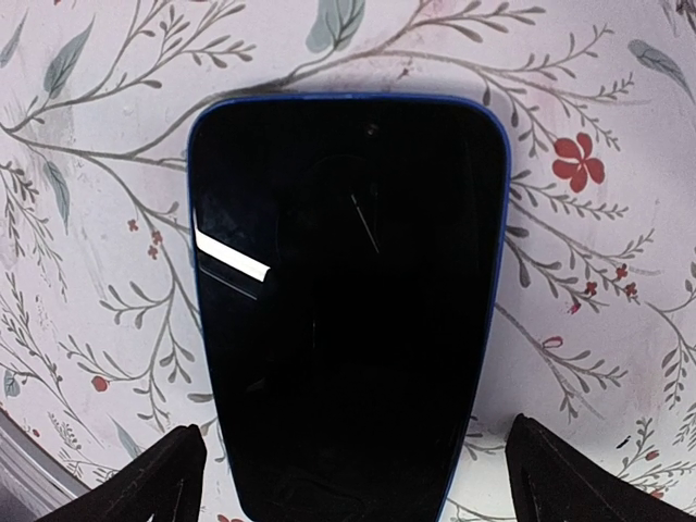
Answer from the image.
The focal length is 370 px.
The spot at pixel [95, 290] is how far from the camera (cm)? 10.6cm
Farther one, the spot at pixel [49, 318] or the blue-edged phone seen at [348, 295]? The spot at pixel [49, 318]
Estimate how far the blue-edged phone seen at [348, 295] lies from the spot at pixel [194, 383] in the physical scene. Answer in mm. 65mm
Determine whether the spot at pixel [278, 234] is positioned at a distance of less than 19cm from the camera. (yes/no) Yes
